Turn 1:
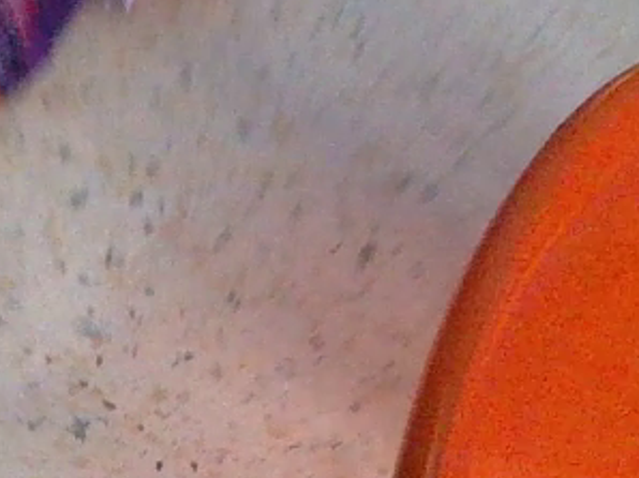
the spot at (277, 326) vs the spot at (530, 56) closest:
The spot at (277, 326).
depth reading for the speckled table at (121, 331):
16 centimeters.
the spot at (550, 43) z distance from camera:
21 centimeters.
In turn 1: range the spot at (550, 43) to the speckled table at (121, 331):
13 centimeters.
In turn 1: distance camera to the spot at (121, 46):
17 centimeters.
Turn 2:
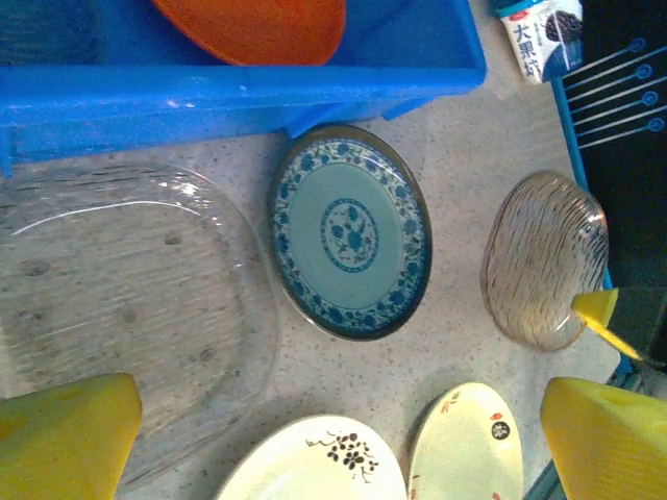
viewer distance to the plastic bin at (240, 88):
15 centimeters.
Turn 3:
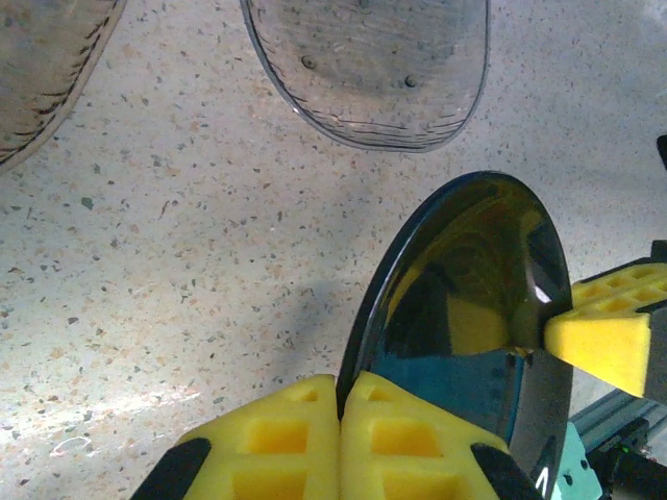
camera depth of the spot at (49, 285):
13 centimeters.
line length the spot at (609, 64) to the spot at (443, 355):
34 centimeters.
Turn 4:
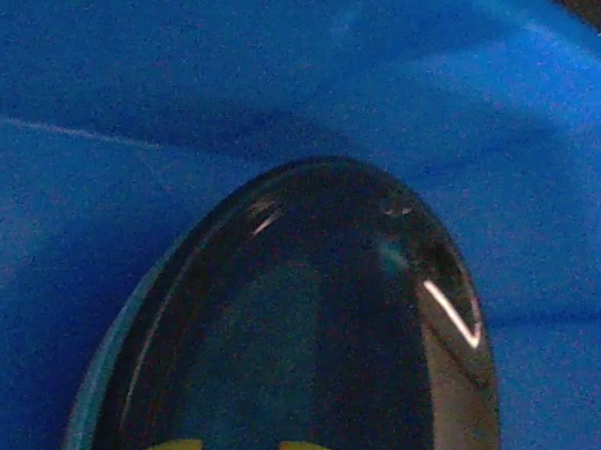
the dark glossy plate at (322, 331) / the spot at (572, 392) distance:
9 centimeters.
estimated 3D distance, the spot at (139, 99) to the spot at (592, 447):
17 centimeters.
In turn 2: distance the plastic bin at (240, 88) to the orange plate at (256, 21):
15 centimeters.
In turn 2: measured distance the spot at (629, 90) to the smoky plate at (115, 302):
68 centimeters.
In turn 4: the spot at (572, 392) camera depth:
19 centimeters.
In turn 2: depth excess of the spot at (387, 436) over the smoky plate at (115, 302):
10 centimeters.
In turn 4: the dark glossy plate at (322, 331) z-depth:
16 centimeters.
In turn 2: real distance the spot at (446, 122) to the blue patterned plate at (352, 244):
18 centimeters.
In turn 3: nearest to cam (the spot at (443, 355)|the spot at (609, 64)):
The spot at (443, 355).
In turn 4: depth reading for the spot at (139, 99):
14 centimeters.
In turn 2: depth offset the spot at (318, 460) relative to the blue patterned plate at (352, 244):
-4 centimeters.
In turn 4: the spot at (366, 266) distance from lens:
17 centimeters.
